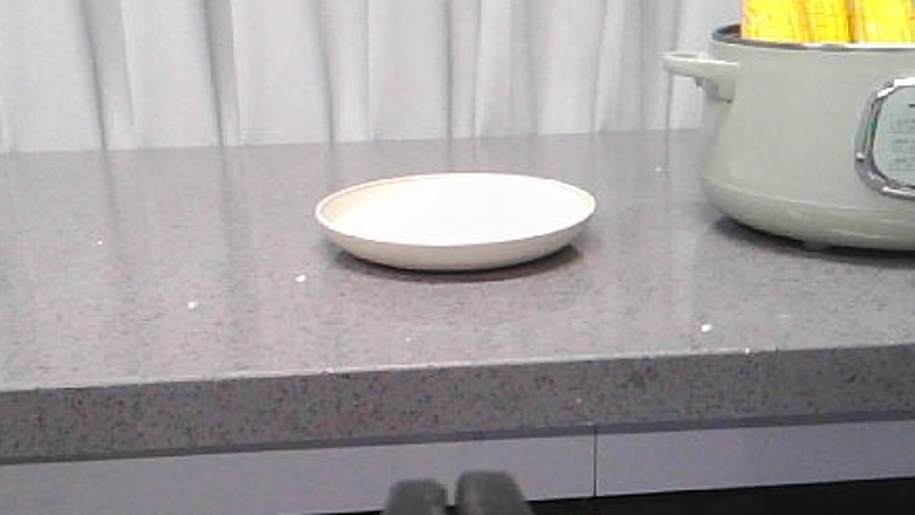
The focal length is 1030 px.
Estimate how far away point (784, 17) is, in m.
0.740
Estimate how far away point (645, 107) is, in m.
1.152
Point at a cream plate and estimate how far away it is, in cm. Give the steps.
Location: (436, 219)
Endpoints: (319, 222), (586, 222)
Size in pixels = 586 - 319 = 267 px
Real size: about 18.6 cm
Distance = focal length * real size / size in pixels = 1030 * 18.6 / 267 = 71.8 cm
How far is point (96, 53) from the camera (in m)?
1.116
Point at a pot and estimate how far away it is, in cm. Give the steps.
Location: (880, 146)
Endpoints: (891, 45), (896, 249)
Size in pixels = sqrt((896 - 891)^2 + (249 - 45)^2) = 204 px
Real size: about 12.6 cm
Distance = focal length * real size / size in pixels = 1030 * 12.6 / 204 = 63.6 cm
